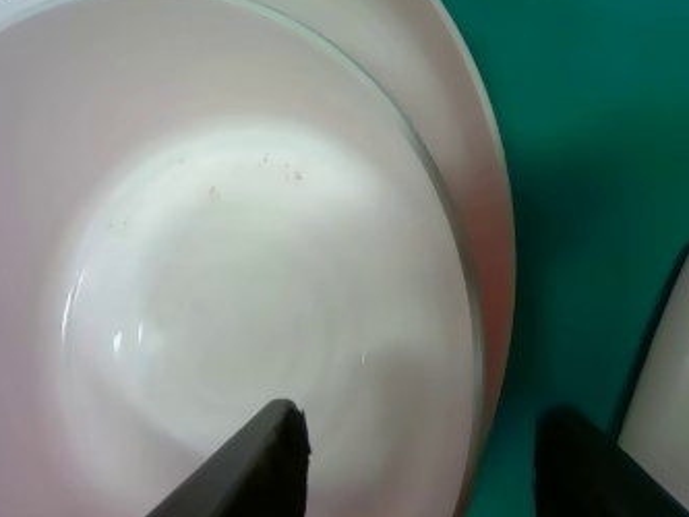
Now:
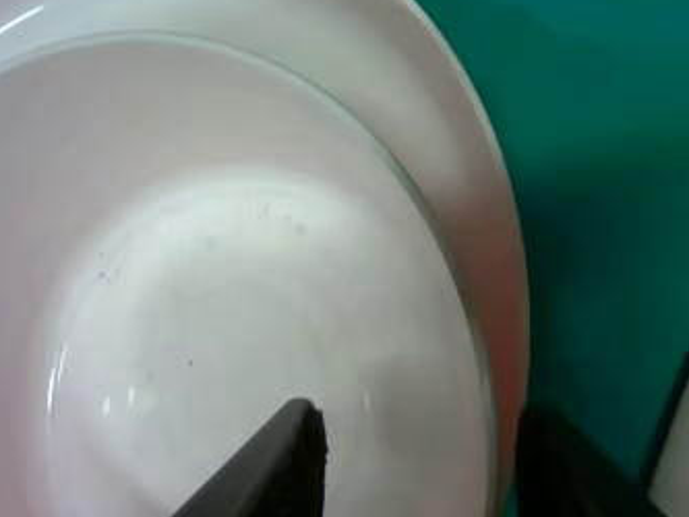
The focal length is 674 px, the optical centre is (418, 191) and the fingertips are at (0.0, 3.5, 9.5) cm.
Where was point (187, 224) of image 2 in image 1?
[192, 173]
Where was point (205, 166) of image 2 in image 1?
[207, 119]
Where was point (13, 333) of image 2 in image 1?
[26, 280]
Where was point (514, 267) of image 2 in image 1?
[506, 240]
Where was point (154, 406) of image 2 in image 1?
[162, 350]
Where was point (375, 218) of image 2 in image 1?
[375, 171]
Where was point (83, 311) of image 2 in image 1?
[93, 259]
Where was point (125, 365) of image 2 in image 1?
[134, 313]
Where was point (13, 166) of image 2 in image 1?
[23, 120]
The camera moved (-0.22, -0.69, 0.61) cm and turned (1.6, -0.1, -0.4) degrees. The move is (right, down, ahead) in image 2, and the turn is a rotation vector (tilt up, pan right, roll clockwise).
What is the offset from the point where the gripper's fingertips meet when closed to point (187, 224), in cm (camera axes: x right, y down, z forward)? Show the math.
Same point in image 1: (192, 173)
Lens distortion: small
Without the rotation = (192, 173) rotated by (-1.6, 0.1, 0.4) degrees = (193, 190)
Shift in y = 190 - 224 = -34 px
Pixels from centre = 190 - 191 = -1 px
Depth = (focal length * move down - pixels from centre * move ahead) / shift = (674 * (-0.69) - (-1) * 0.61) / (-34) = (-465.06 - (-0.61)) / (-34) = -464.45 / (-34) = 13.7 cm
Right of the camera = (x - centre x) * depth / focal length = (187 - 418) * 13.7 / 674 = -4.7 cm
Down from the camera = (y - centre y) * depth / focal length = (224 - 191) * 13.7 / 674 = 0.7 cm
Offset = (right, down, depth) - fingertips = (-4.7, 0.7, 13.7) - (0.0, 3.5, 9.5) = (-4.7, -2.8, 4.2) cm
Between the fingers? no
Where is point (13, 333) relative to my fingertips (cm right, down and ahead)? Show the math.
Same point in image 1: (26, 280)
Lens distortion: small
Without the rotation = (26, 280) rotated by (-1.6, 0.1, 0.4) degrees = (25, 296)
Shift in y = 296 - 333 = -37 px
Pixels from centre = 296 - 191 = 105 px
Depth = (focal length * move down - pixels from centre * move ahead) / shift = (674 * (-0.69) - 105 * 0.61) / (-37) = (-465.06 - 64.05) / (-37) = -529.11 / (-37) = 14.3 cm
Right of the camera = (x - centre x) * depth / focal length = (13 - 418) * 14.3 / 674 = -8.6 cm
Down from the camera = (y - centre y) * depth / focal length = (333 - 191) * 14.3 / 674 = 3.0 cm
Offset = (right, down, depth) - fingertips = (-8.6, 3.0, 14.3) - (0.0, 3.5, 9.5) = (-8.6, -0.5, 4.8) cm
Between the fingers? no
